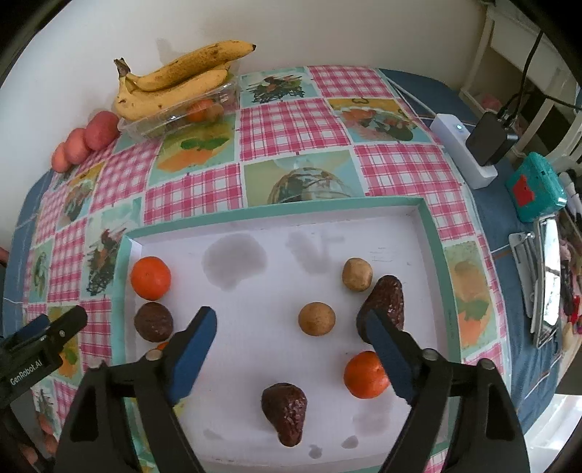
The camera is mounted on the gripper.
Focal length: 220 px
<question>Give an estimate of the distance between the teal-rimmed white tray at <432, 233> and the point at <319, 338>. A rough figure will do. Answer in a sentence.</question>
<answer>The actual distance between the teal-rimmed white tray at <432, 233> and the point at <319, 338> is close to 13 centimeters.</answer>
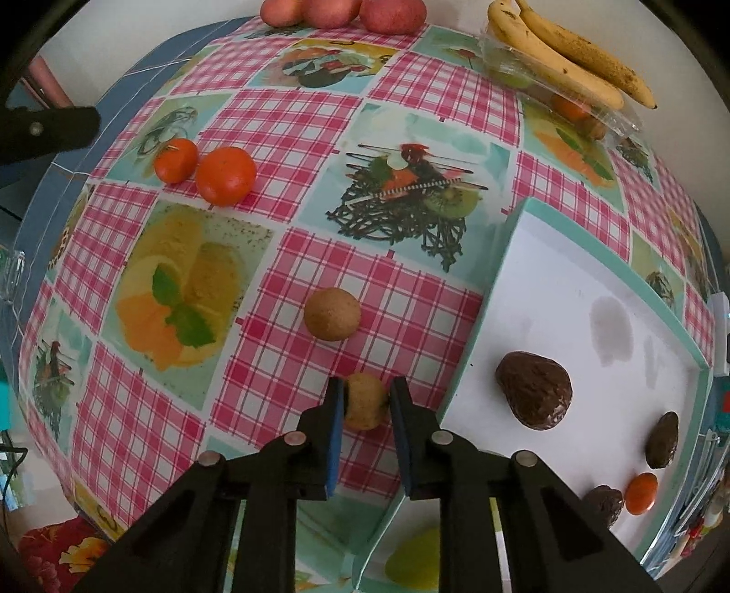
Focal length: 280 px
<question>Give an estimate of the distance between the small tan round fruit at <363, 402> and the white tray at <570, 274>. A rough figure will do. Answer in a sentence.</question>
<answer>The actual distance between the small tan round fruit at <363, 402> and the white tray at <570, 274> is close to 15 centimeters.</answer>
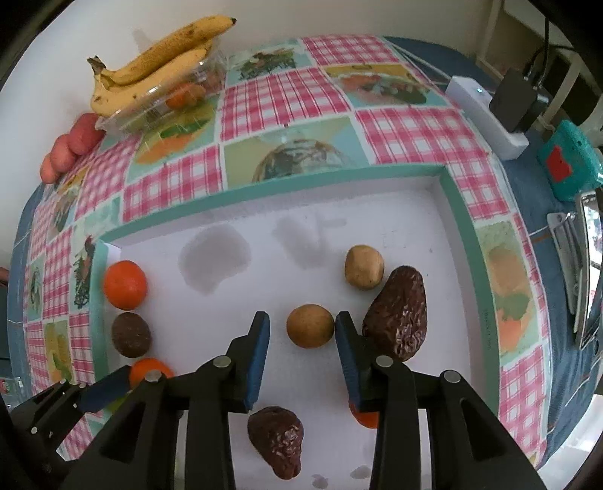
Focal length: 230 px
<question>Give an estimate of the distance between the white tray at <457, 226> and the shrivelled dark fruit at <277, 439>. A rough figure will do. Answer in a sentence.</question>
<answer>The actual distance between the white tray at <457, 226> and the shrivelled dark fruit at <277, 439> is close to 17 centimeters.</answer>
